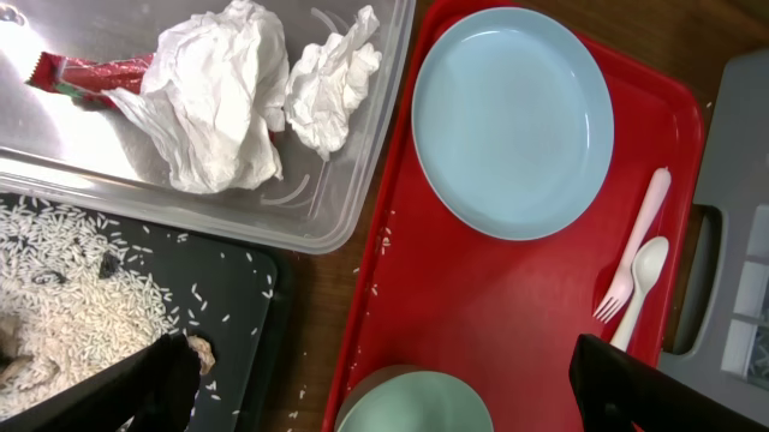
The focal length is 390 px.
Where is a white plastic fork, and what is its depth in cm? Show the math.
Position in the image: (620, 288)
Endpoints: (604, 322), (668, 172)
Apparent size = √((668 - 604)² + (322 - 172)²) = 163 px
Physical size ≈ 15.5 cm
Depth = focal length × physical size / apparent size = 390 × 15.5 / 163 = 37.1 cm
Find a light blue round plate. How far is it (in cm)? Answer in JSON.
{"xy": [513, 119], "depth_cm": 32.8}
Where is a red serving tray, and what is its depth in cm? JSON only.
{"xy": [476, 313], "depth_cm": 32.3}
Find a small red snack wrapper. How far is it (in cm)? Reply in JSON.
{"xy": [73, 77], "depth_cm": 22.4}
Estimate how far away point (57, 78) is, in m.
0.221
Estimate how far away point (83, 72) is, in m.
0.226
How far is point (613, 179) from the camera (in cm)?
36.0
